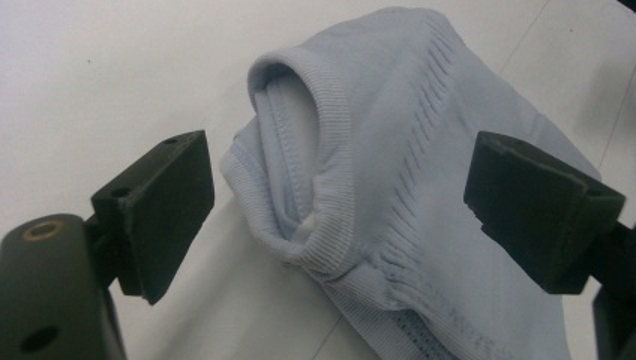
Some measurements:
Which has the lower depth value, pixel (587, 342) or pixel (438, 312)?
Pixel (438, 312).

Which has the lower depth value, pixel (33, 173) or pixel (284, 144)?
Pixel (284, 144).

Which has the lower depth value, pixel (528, 282) or pixel (573, 173)?
Pixel (573, 173).

Depth to pixel (26, 150), please. Answer in inches. No need to be exact. Don't use digits.
Six inches.

How far is pixel (587, 342) from pixel (438, 312) (inches)? No need to be exact. Don't use digits.
Five inches.

